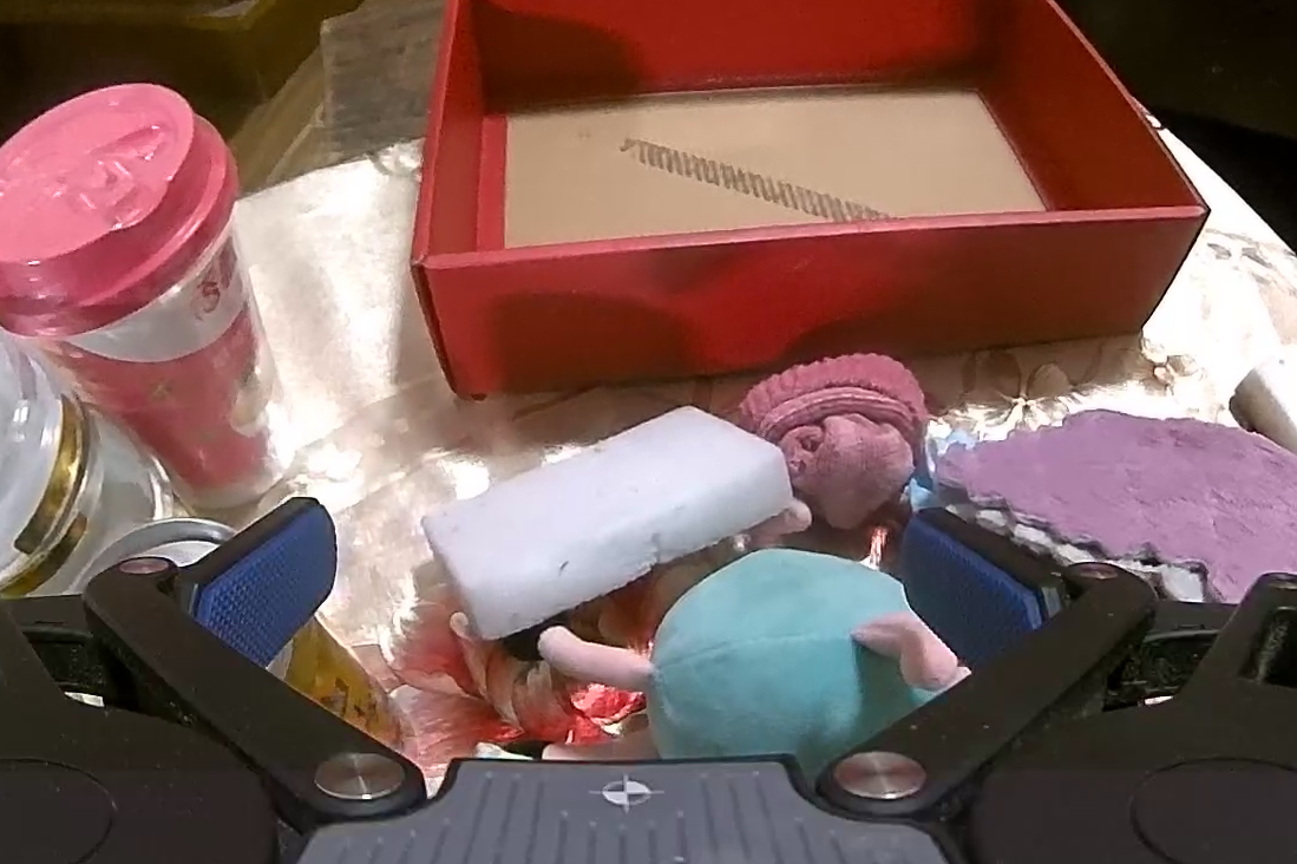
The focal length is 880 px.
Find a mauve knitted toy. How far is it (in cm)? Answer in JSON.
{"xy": [846, 423], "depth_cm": 24.6}
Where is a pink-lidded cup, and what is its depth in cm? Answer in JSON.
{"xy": [98, 221], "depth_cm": 18.2}
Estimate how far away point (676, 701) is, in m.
0.185
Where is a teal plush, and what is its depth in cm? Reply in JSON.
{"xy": [760, 668], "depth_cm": 18.0}
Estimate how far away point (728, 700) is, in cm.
17.9
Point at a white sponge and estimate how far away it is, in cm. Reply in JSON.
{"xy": [557, 535], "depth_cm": 22.4}
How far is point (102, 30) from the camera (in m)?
0.795
